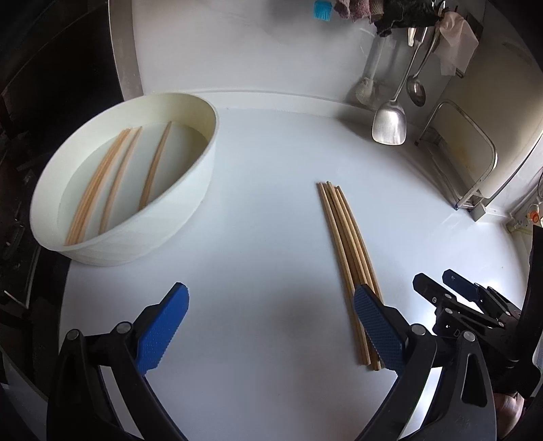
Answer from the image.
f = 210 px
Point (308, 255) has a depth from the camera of 0.223 m.
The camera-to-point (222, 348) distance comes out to 0.163 m.
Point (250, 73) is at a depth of 0.324 m.
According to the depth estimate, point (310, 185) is 0.279 m from the camera.
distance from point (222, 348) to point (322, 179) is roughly 0.247 m
